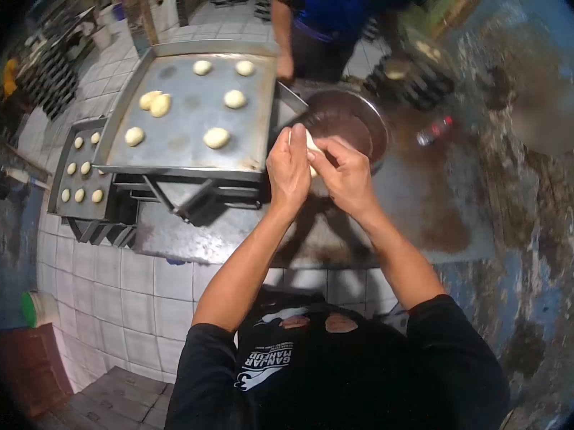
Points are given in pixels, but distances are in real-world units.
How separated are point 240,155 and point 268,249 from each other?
0.266 meters

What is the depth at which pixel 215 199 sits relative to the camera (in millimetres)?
628

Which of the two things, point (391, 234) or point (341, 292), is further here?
point (341, 292)

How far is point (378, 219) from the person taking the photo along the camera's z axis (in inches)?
12.03

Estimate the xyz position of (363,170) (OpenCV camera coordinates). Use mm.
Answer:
(107, -62, 294)

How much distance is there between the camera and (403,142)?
2.977 ft

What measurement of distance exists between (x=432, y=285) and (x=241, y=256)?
1.069 ft

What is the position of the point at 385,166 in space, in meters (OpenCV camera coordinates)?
(0.409, -0.204, 0.836)

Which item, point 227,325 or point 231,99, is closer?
point 227,325

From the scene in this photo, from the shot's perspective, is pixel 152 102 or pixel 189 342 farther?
pixel 152 102

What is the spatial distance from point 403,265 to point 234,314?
0.282 metres

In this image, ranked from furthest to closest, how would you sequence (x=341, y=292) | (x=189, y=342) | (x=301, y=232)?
(x=341, y=292), (x=301, y=232), (x=189, y=342)

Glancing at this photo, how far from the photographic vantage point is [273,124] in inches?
23.67

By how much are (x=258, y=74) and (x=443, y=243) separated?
99.4 cm

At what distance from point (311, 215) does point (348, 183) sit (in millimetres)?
442

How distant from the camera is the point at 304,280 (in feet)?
4.666

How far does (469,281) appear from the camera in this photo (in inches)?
42.93

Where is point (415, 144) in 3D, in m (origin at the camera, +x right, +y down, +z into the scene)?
(0.635, -0.352, 0.922)

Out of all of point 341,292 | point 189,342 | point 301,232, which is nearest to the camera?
point 189,342

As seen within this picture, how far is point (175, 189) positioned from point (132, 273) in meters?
1.147

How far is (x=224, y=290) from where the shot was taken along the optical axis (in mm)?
313

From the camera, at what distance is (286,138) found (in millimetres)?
321

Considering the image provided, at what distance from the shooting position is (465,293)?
3.660 ft
